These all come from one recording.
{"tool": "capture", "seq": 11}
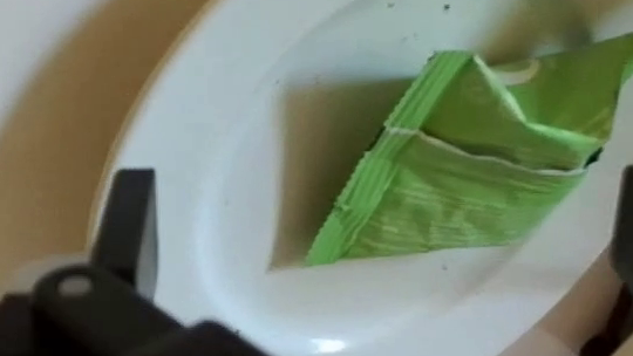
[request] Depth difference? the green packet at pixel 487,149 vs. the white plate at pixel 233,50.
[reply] 3.6cm
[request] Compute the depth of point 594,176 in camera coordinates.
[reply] 31.5cm
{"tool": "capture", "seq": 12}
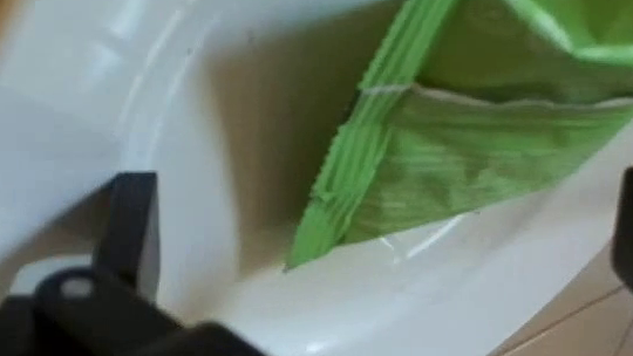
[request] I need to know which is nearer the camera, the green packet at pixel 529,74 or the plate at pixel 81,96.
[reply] the plate
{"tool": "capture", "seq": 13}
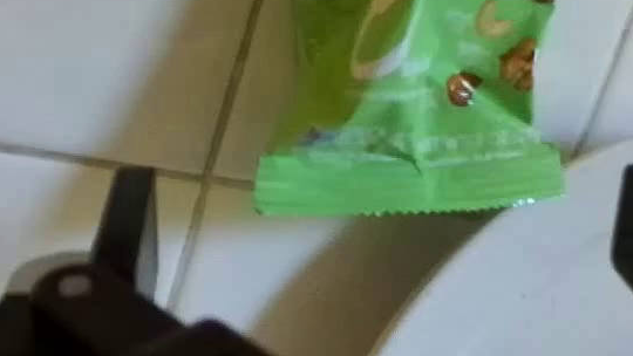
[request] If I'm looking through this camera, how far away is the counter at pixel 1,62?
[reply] 18.5cm
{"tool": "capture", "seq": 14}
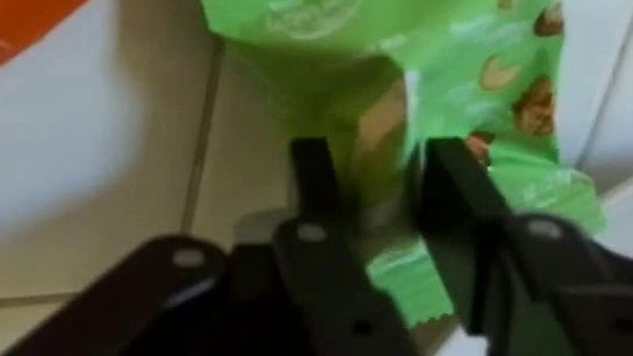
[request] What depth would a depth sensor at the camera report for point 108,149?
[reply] 17.0cm
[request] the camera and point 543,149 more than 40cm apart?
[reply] nope
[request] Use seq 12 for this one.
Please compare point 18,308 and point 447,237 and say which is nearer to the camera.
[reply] point 18,308
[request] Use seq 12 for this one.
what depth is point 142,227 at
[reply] 13.3cm
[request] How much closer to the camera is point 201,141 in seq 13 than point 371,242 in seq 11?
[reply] 6.0cm
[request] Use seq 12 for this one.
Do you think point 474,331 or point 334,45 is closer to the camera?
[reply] point 334,45
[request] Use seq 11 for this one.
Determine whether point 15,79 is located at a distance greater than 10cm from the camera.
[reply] yep
